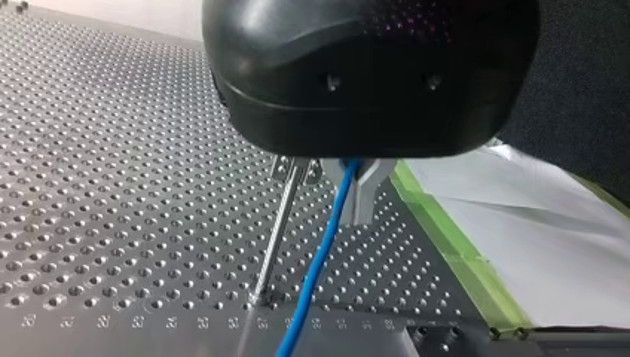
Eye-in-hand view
Straight-line distance, the white sheet seen at (535, 252) to point (202, 48)?
a: 110.9cm
b: 194.4cm
c: 63.3cm
d: 36.1cm
Answer: c
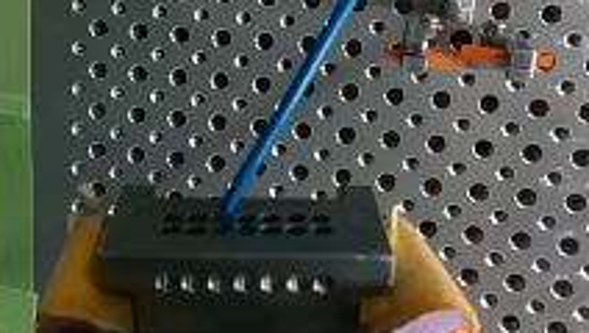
Straight-line distance, point (81, 142) to point (81, 192)?
a: 0.7cm
b: 0.4cm
c: 1.4cm
d: 2.6cm
Answer: d
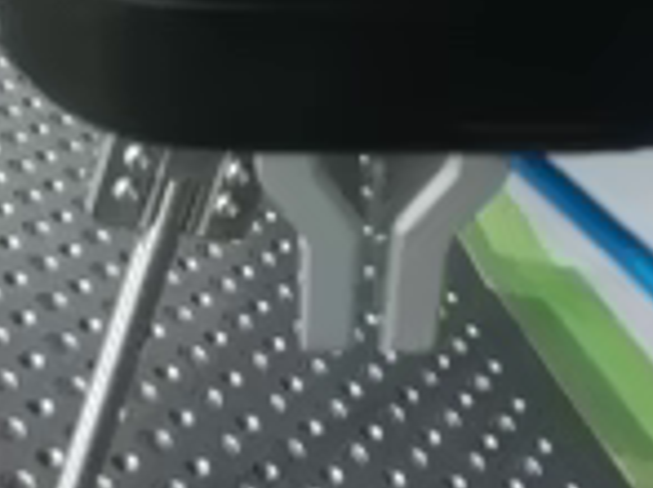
Straight-line distance, point (255, 317) to the thin post seen at (117, 397)?
a: 16.4cm
b: 10.4cm
Answer: a
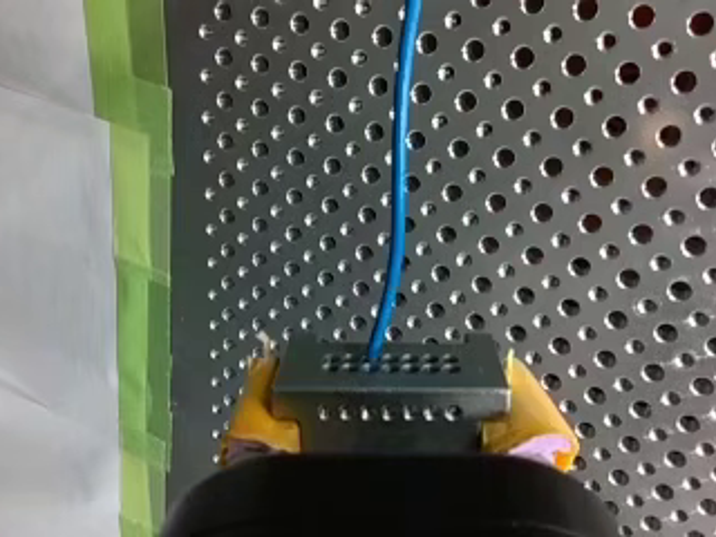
Straight-line distance, point (184, 381) to the black connector seen at (390, 372)?
a: 33.0cm
b: 107.2cm
c: 59.5cm
Answer: a
